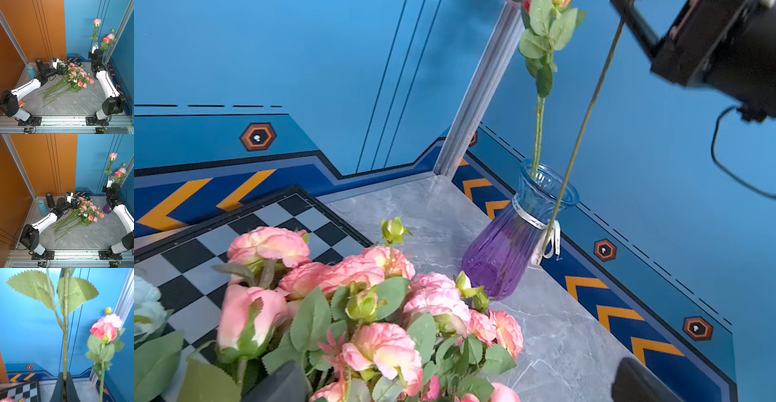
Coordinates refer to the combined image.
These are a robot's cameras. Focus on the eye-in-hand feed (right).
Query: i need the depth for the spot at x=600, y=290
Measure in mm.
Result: The camera is 678mm from the spot at x=600, y=290.
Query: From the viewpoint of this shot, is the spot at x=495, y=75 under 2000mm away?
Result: yes
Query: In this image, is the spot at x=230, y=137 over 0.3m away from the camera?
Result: yes
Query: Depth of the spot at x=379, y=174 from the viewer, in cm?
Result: It's roughly 69.9cm from the lens.
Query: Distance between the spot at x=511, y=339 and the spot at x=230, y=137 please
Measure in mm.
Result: roughly 454mm
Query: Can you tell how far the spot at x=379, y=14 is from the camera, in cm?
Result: That's 46.2cm.
